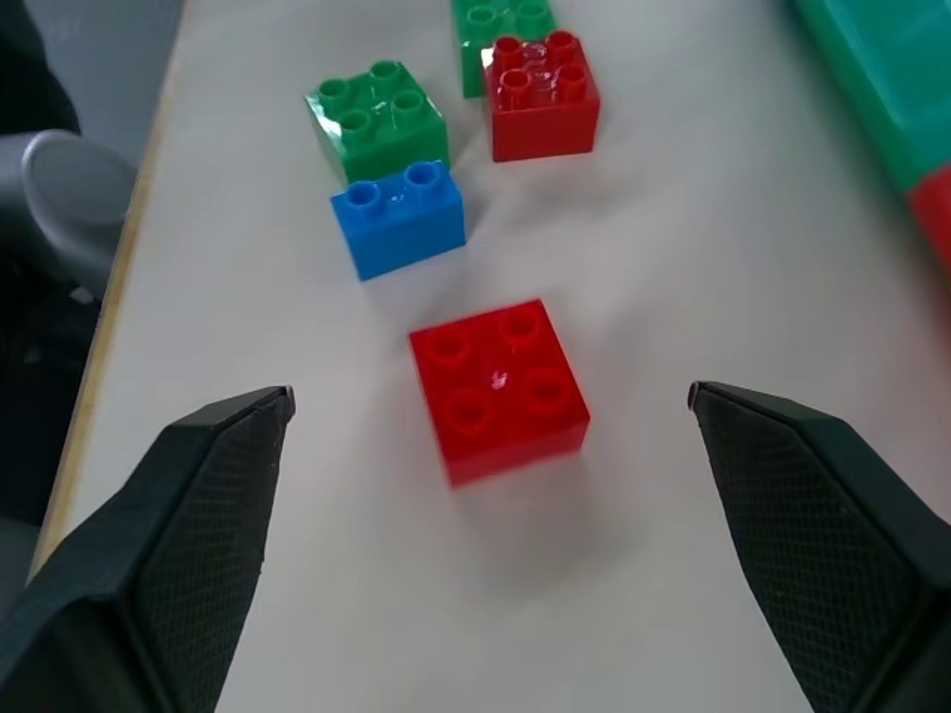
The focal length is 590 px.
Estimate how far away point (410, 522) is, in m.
0.135
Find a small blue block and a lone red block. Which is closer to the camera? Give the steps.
Small blue block: at (397, 219), depth: about 15.3 cm
Lone red block: at (498, 386), depth: about 12.4 cm
Depths: 12.4 < 15.3
Answer: lone red block
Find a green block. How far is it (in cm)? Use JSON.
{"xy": [379, 118], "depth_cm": 17.0}
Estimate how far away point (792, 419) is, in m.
0.076
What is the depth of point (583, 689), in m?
0.116
